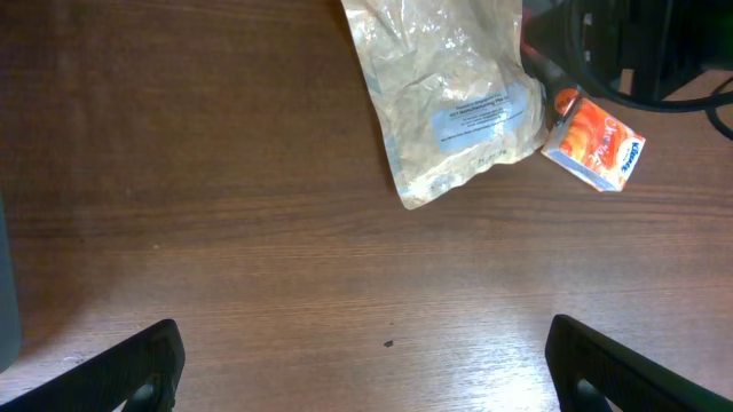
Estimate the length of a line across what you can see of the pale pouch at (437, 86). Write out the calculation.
Physical size ≈ 12.6 cm
Endpoints: (374, 105), (519, 63)
Size in the image = √((519 − 374)² + (105 − 63)²) = 151 px
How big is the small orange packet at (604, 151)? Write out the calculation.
Physical size ≈ 7.9 cm
Endpoints: (559, 122), (633, 170)
Size in the image = √((633 − 559)² + (170 − 122)²) = 88 px
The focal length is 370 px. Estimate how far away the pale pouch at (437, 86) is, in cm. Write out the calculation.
Distance from the camera = focal length × physical size / size in the image = 370 × 12.6 / 151 = 30.9 cm
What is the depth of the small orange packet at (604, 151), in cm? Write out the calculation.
Distance from the camera = focal length × physical size / size in the image = 370 × 7.9 / 88 = 33.2 cm
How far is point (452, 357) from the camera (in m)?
0.335
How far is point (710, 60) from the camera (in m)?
0.197
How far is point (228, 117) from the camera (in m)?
0.289
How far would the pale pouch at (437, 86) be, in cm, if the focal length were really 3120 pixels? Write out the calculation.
Distance from the camera = focal length × physical size / size in the image = 3120 × 12.6 / 151 = 260.3 cm
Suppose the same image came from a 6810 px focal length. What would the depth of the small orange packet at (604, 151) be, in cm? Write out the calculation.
Distance from the camera = focal length × physical size / size in the image = 6810 × 7.9 / 88 = 611.4 cm
